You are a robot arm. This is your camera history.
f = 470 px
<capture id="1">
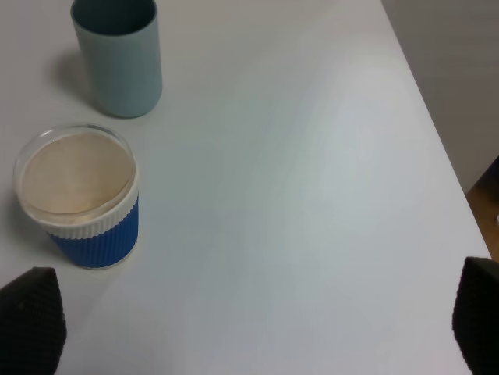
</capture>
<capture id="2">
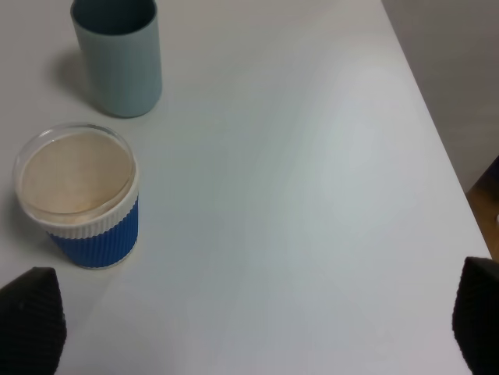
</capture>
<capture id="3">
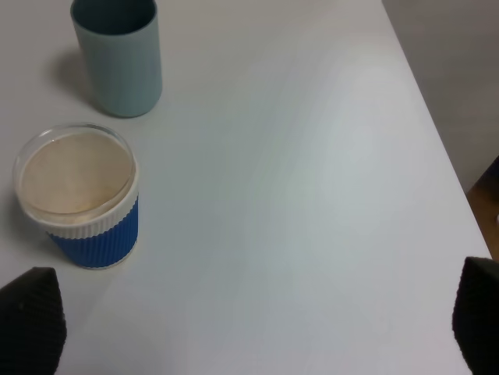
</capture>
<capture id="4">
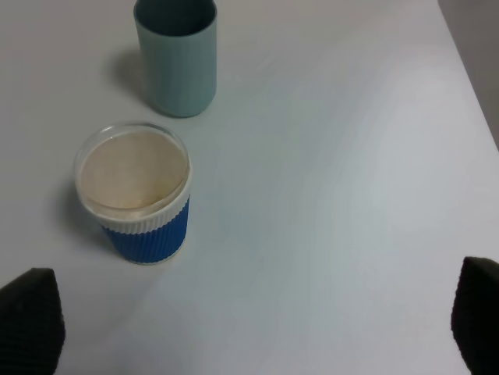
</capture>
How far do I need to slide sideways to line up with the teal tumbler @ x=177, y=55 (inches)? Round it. 2 inches left
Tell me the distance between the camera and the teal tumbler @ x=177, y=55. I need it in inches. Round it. 15 inches
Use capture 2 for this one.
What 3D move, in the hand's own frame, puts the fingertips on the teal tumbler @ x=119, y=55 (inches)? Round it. 4 inches left, 1 inch up, 12 inches forward
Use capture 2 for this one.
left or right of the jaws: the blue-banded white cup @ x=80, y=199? left
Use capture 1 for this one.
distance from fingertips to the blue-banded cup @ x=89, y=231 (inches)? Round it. 8 inches
